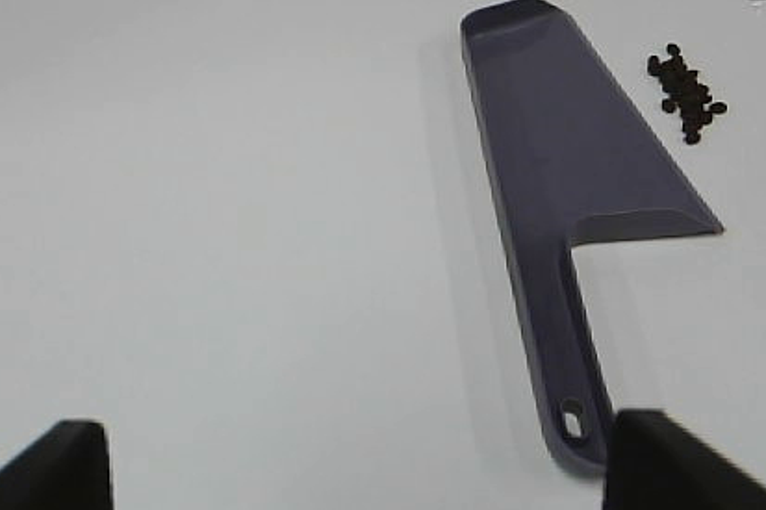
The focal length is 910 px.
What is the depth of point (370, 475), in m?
0.390
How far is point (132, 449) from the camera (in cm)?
40.3
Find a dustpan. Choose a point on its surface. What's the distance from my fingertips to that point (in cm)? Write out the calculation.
Where the fingertips would meet: pixel (352, 480), depth ≈ 12.1 cm
Dustpan: pixel (579, 169), depth ≈ 50.3 cm
Forward = object depth − fingertip depth = 50.3 − 12.1 = 38.2 cm
Right of the fingertips ≈ 12.5 cm
Down from the fingertips ≈ -7.0 cm
Straight-line distance = √(forward² + right² + down²) = √(38.2² + 12.5² + (-7.0)²) = 40.8 cm
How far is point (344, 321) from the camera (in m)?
0.442
